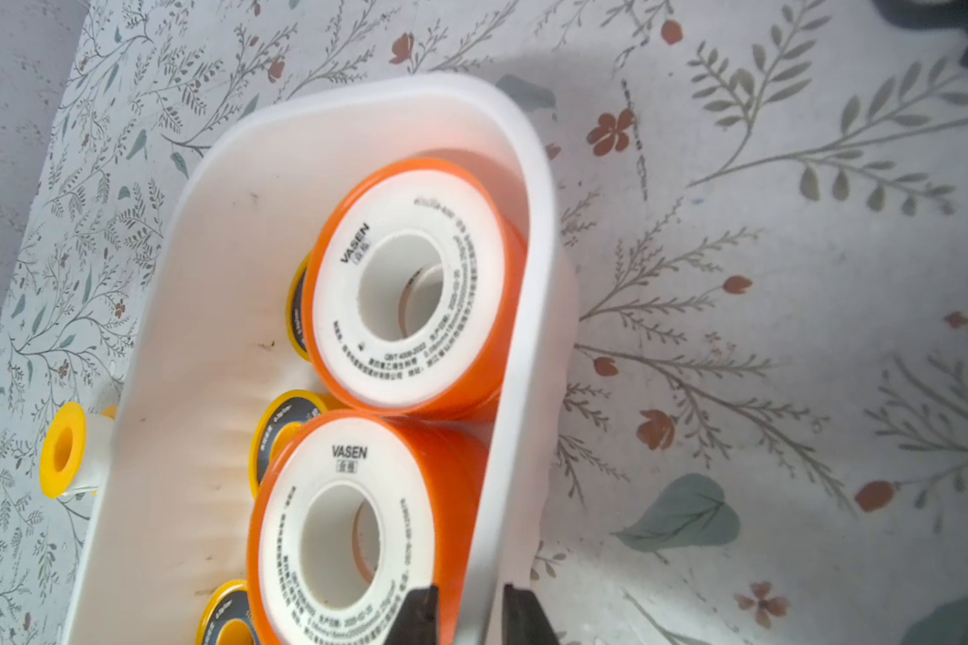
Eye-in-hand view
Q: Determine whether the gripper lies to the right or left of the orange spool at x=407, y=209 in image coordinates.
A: right
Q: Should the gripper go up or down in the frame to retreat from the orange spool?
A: down
